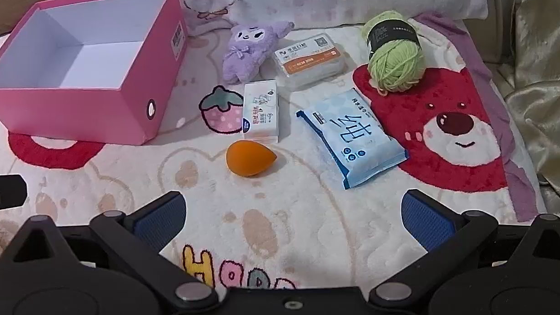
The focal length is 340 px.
Prompt: Looking at the picture, what's the actual width of the orange egg-shaped sponge at (250,158)? No need to be exact.
Response: ~5 centimeters

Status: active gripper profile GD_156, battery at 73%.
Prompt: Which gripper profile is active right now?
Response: The active gripper profile is GD_156.

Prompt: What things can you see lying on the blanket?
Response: Pink box, purple plush toy, green yarn, blue and white pack, small white box, clear case with an orange label, orange object

Prompt: What distance separates the green yarn ball at (395,55) from the orange egg-shaped sponge at (250,158)? No need to be exact.
Response: ~21 centimeters

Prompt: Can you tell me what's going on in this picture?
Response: A two-jawed gripper is held over a cartoon-patterned blanket with a pink box, a purple plush toy, green yarn and several other small items laid out on it.

